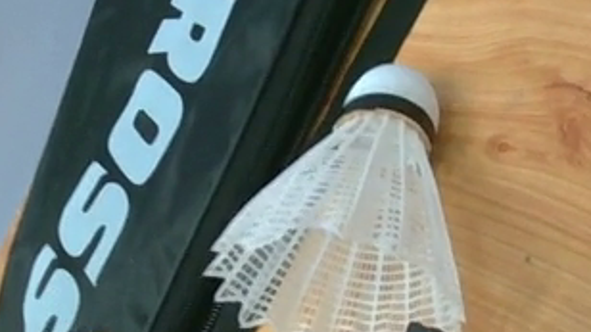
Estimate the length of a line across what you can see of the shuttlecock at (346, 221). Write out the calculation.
True size ~ 5.2 cm
Endpoints: (219, 238), (440, 210)
Size in the image = sqrt((440 - 219)**2 + (238 - 210)**2) = 223 px
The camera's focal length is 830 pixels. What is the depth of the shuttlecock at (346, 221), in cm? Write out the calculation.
Distance = focal length * true size / size in the image = 830 * 5.2 / 223 = 19.4 cm
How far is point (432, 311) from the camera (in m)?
0.19
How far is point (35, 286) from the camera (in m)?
0.35
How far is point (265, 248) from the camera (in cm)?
19.4
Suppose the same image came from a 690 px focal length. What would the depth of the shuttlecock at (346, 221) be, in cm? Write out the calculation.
Distance = focal length * true size / size in the image = 690 * 5.2 / 223 = 16.1 cm
